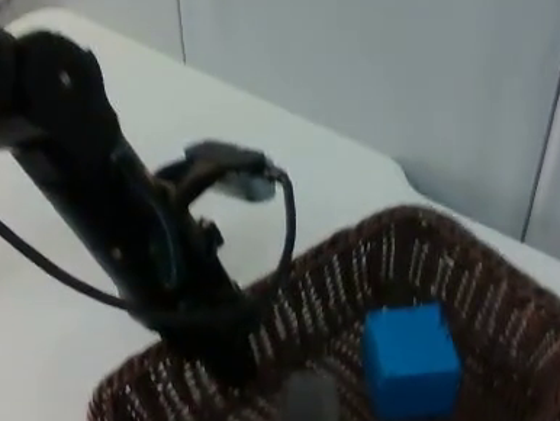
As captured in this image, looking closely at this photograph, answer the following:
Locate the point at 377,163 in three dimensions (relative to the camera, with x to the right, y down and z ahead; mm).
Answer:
(93, -45, 841)

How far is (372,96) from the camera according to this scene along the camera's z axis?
799mm

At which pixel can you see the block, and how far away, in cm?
(411,359), 58.2 cm

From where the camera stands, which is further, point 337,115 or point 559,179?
point 337,115

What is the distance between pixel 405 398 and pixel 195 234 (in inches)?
7.57

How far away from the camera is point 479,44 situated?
0.693 m

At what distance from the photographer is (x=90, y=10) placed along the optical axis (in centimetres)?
99.7

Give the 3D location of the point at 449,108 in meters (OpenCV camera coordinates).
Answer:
(0.143, -0.087, 0.751)

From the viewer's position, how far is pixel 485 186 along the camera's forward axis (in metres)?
0.777

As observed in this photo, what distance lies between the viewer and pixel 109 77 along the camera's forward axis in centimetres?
93.9

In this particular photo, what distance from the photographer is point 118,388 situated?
55.1 centimetres

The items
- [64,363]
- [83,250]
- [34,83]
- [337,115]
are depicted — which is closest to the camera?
[34,83]

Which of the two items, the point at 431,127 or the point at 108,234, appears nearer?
the point at 108,234

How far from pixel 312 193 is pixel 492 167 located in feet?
0.526

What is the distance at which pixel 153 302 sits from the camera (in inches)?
20.06

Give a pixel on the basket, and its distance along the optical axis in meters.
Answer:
(528, 315), 0.616 meters

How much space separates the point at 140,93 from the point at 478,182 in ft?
1.188

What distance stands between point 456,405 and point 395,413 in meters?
0.052

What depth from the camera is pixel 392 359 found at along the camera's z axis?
582 millimetres
